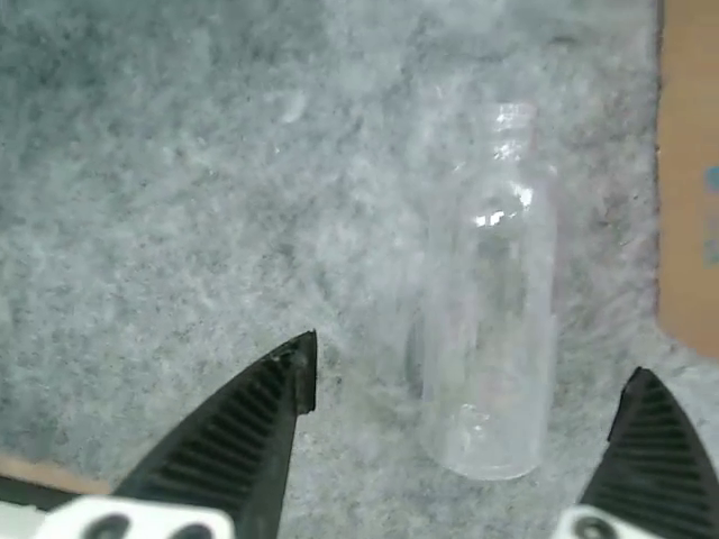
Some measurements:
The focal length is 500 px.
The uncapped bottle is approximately 4.8 centimeters in width.
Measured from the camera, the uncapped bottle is 18.5 centimeters away.
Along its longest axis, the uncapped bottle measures 14.5 centimeters.
